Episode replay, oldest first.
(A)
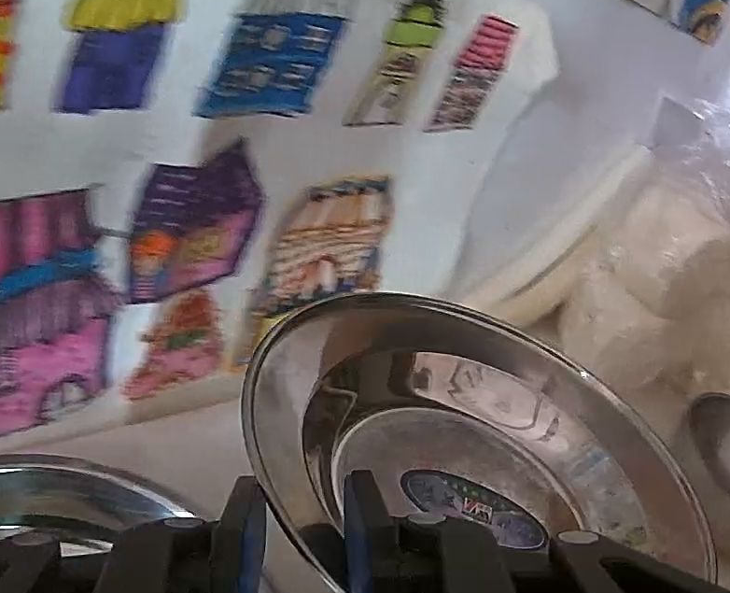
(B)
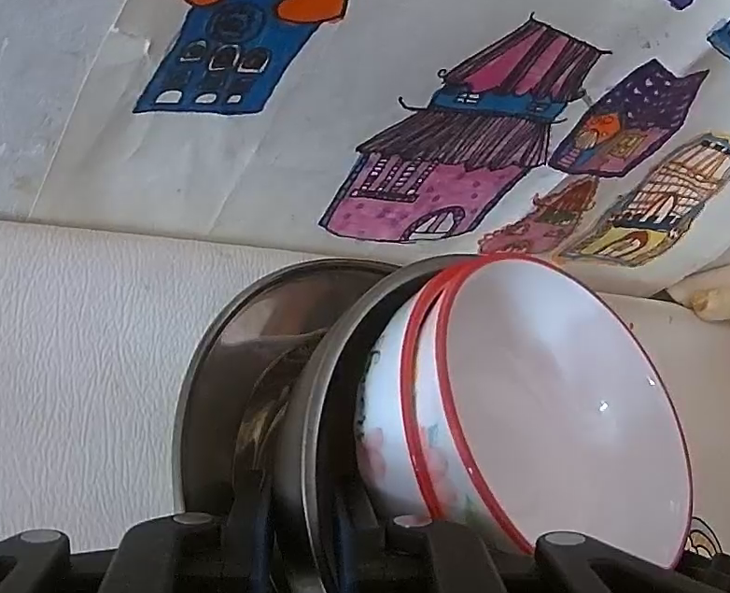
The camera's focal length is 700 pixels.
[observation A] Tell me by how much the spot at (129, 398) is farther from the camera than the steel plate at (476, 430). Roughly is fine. approximately 65 millimeters
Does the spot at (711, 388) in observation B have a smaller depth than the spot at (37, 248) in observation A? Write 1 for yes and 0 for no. 0
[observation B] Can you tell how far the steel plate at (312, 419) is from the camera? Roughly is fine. approximately 134 millimeters
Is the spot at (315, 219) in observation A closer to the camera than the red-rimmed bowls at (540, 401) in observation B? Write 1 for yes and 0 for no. 0
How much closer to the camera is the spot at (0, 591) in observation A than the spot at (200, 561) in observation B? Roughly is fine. 24 millimeters
